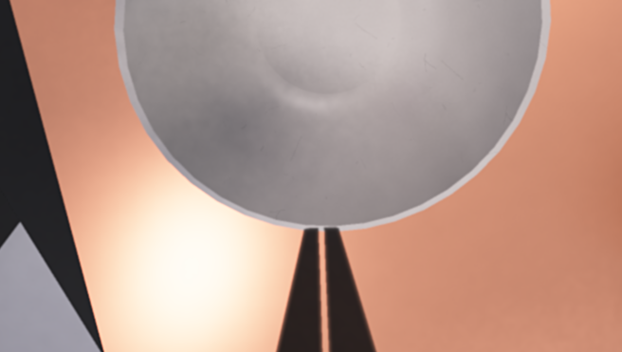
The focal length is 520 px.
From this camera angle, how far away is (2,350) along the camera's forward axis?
137.6cm

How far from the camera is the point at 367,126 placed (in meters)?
0.243

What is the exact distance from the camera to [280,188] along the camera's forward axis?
23.3cm

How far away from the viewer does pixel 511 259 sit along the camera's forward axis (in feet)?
1.000

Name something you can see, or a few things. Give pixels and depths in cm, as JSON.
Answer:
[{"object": "bowl", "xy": [331, 70], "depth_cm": 23.6}]

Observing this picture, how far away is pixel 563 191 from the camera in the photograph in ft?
0.917

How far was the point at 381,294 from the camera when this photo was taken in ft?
1.040

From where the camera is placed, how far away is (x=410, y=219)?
0.287 meters

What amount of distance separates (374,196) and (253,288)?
11.7 centimetres

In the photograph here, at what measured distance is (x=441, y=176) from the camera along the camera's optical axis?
0.222 meters

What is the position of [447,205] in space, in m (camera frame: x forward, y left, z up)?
(0.283, -0.075, -0.016)

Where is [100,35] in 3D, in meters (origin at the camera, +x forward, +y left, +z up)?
(0.229, 0.092, 0.062)
